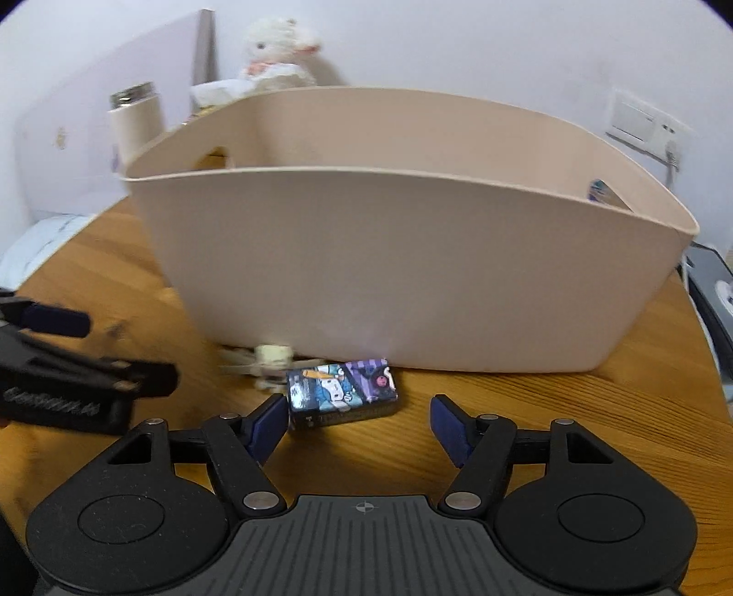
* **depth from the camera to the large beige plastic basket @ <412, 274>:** 12.7cm
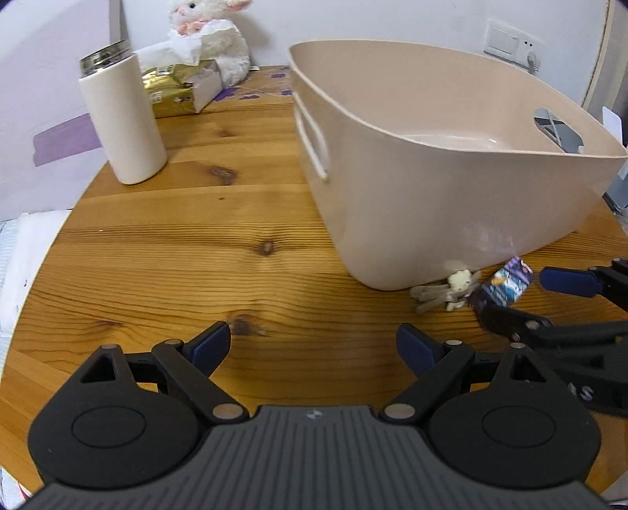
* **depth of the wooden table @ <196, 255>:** 21.1cm
